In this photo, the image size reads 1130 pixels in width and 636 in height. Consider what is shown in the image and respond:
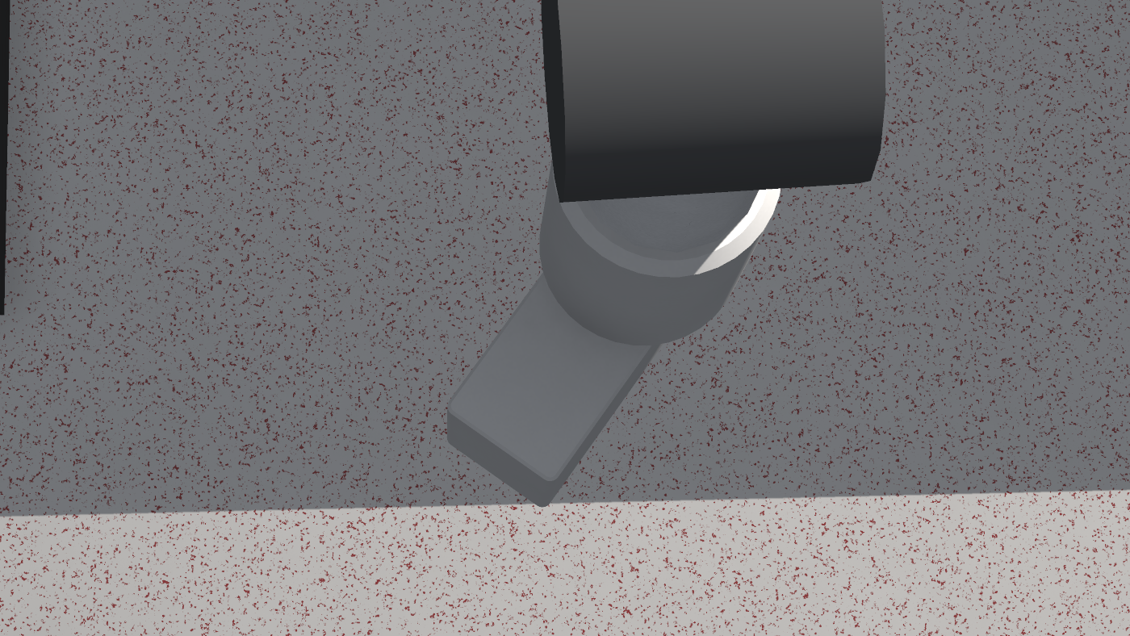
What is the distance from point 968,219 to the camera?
5.265 ft

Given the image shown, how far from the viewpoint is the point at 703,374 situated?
1574mm

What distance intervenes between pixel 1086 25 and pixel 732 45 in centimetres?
128.4

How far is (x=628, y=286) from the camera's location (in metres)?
0.514

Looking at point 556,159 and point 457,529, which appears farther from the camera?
point 457,529

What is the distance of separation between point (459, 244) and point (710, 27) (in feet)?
3.864

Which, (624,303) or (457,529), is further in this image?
(457,529)

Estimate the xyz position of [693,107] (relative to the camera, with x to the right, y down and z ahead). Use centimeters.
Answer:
(2.3, -3.8, 41.2)

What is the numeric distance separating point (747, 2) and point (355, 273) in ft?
3.866

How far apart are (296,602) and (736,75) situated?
1.162 metres

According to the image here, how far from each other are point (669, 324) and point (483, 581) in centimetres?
100.8

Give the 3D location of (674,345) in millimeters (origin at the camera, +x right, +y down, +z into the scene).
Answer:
(75, 19, 1577)

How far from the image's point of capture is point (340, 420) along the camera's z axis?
5.102 feet

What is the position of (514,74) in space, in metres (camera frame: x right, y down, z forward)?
(-0.035, -0.170, 1.609)

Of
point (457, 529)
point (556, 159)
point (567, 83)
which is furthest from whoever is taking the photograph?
point (457, 529)

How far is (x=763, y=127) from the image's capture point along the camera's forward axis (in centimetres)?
41.6

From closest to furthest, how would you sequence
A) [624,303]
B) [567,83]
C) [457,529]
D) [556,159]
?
[567,83], [556,159], [624,303], [457,529]

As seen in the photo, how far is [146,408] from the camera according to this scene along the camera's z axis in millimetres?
1550

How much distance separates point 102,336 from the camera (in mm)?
1558

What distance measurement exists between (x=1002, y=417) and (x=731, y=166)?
119.0 cm

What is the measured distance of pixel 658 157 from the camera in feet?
1.372

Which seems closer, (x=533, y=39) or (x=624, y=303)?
(x=624, y=303)

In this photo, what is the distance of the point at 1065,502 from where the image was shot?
1569 millimetres
